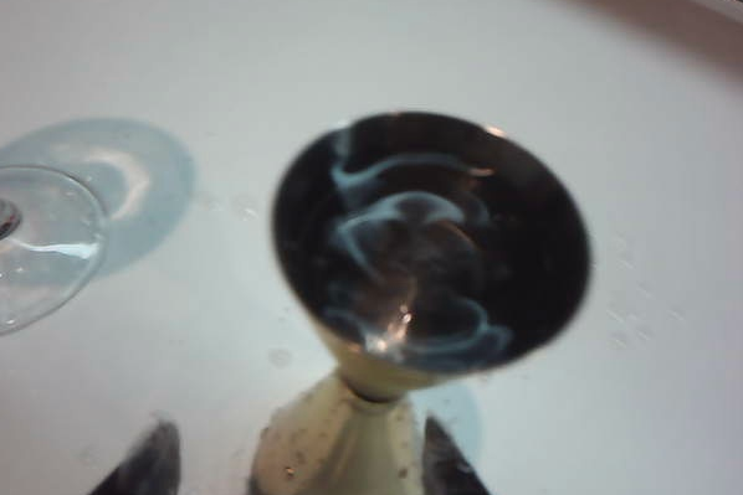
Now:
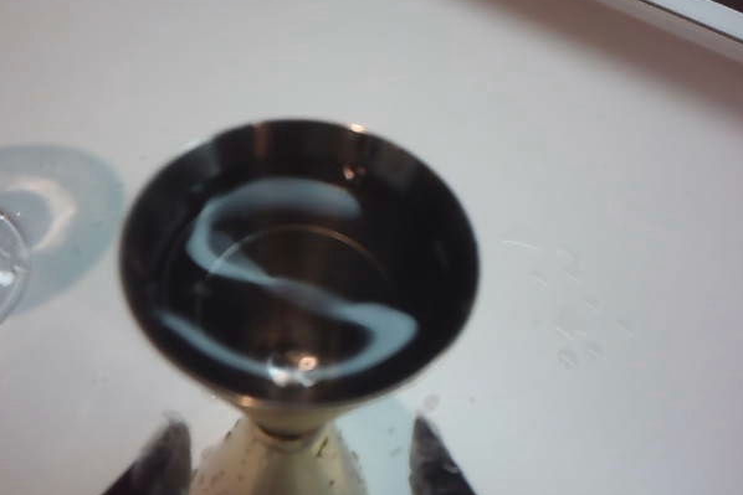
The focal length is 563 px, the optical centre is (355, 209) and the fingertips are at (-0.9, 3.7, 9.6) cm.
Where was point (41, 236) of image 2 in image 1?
[119, 206]
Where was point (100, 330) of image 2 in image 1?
[176, 297]
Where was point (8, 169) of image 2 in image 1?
[85, 141]
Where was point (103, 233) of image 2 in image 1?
[176, 205]
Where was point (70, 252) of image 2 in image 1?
[145, 222]
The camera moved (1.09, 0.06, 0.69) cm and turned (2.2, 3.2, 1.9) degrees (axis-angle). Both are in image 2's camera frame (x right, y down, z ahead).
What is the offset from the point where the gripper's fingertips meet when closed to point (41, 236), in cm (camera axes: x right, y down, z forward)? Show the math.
Match in image 1: (119, 206)
Lens distortion: small
Without the rotation = (119, 206) rotated by (-2.2, -3.2, -1.9) degrees = (81, 236)
Shift in x = 81 - 41 = 40 px
Pixels from centre = 81 - 355 = -274 px
Depth = (focal length × move right - pixels from centre × move ahead) / shift = (563 × 1.09 - (-274) × 0.69) / 40 = (613.67 - (-189.06)) / 40 = 802.73 / 40 = 20.1 cm
Right of the camera = (x - centre x) × depth / focal length = (41 - 355) × 20.1 / 563 = -11.2 cm
Down from the camera = (y - centre y) × depth / focal length = (236 - 209) × 20.1 / 563 = 1.0 cm
From the fingertips = (right, down, depth) - fingertips = (-11.2, 1.0, 20.1) - (-0.9, 3.7, 9.6) = (-10.3, -2.7, 10.5) cm
Between the fingers? no
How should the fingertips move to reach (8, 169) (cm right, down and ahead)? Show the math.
Match in image 1: (85, 141)
Lens distortion: small
Without the rotation = (85, 141) rotated by (-2.2, -3.2, -1.9) degrees = (44, 171)
Shift in x = 44 - 8 = 36 px
Pixels from centre = 44 - 355 = -311 px
Depth = (focal length × move right - pixels from centre × move ahead) / shift = (563 × 1.09 - (-311) × 0.69) / 36 = (613.67 - (-214.59)) / 36 = 828.26 / 36 = 23.0 cm
Right of the camera ≈ -14.0 cm
Down from the camera ≈ -1.6 cm
From the fingertips = (right, down, depth) - fingertips = (-14.0, -1.6, 23.0) - (-0.9, 3.7, 9.6) = (-13.1, -5.3, 13.4) cm
Between the fingers? no
